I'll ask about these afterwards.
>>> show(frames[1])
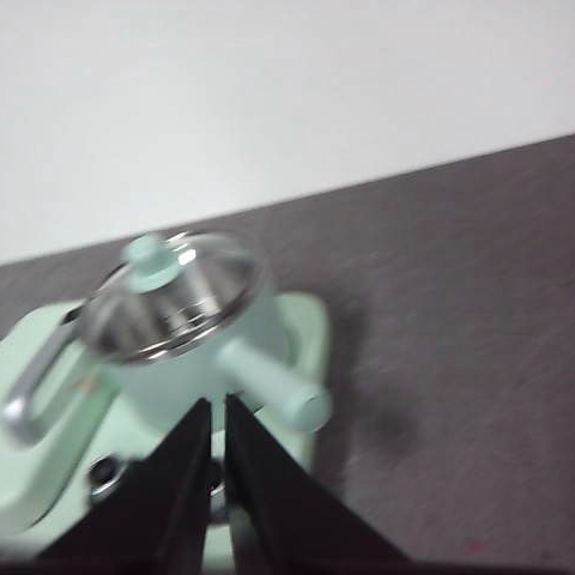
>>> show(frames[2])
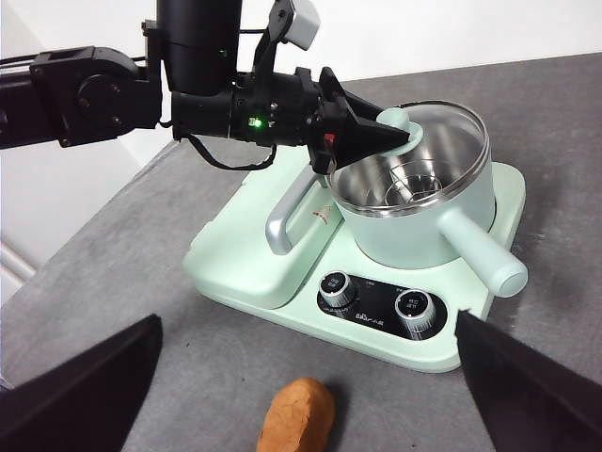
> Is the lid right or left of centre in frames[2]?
right
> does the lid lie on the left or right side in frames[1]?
left
